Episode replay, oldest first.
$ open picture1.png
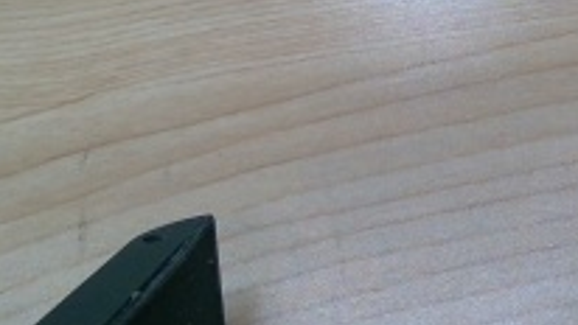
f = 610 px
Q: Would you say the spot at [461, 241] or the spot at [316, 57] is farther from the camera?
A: the spot at [316, 57]
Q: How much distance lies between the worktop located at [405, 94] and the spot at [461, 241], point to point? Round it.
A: 4 centimetres
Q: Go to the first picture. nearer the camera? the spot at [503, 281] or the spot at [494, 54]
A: the spot at [503, 281]
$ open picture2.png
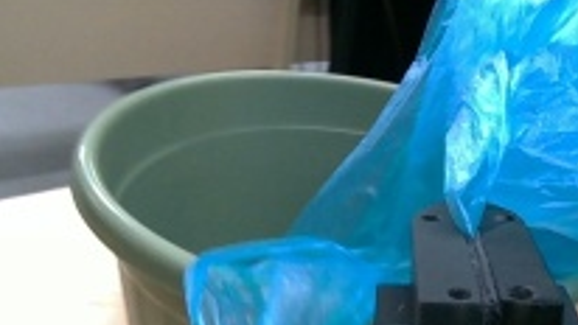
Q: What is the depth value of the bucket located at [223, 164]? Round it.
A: 34 centimetres
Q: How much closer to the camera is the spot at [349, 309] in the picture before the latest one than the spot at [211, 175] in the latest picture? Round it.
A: 23 centimetres
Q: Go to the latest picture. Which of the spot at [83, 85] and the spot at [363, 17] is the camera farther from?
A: the spot at [83, 85]
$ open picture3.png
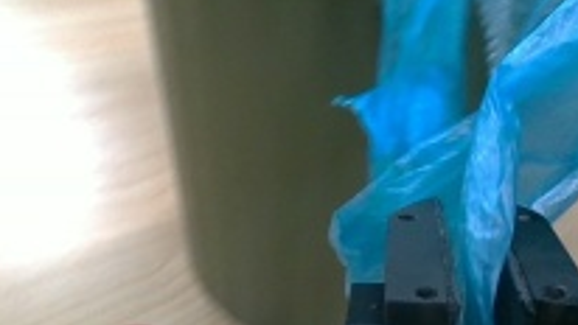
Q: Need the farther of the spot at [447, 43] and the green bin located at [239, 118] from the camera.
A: the green bin located at [239, 118]
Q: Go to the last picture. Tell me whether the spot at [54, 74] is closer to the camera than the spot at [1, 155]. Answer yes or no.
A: no
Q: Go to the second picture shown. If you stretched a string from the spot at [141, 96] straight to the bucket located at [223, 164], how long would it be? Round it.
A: 6 centimetres
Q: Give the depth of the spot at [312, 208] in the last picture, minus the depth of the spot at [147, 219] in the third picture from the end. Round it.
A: 10 centimetres
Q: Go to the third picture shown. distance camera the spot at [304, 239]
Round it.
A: 23 centimetres
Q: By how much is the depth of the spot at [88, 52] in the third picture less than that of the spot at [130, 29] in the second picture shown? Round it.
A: 135 centimetres
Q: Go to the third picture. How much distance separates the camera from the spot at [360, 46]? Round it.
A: 18 centimetres
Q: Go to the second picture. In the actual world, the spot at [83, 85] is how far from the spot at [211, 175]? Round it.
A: 251 centimetres
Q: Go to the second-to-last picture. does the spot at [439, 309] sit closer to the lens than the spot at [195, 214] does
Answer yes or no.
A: yes
